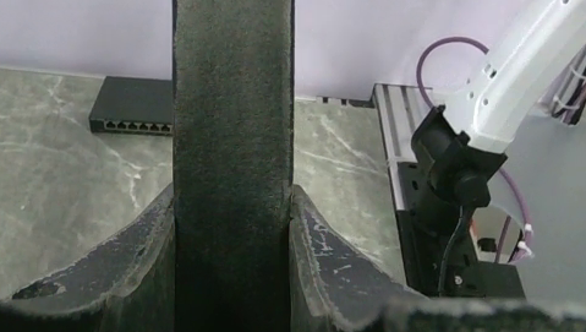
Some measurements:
- the surface at column 97, row 190 vs the surface at column 229, row 104 nearer: surface at column 229, row 104
- distance from the surface at column 80, row 96 to the surface at column 409, row 174 (metres): 0.48
- the surface at column 169, row 38 → the surface at column 470, row 166 length (metres): 0.50
- Distance (the surface at column 317, row 20, the surface at column 97, row 190) (metres): 0.40
- farther of the surface at column 317, row 20 and the surface at column 470, row 166: surface at column 317, row 20
- the surface at column 409, row 174 camera range (metres): 0.70
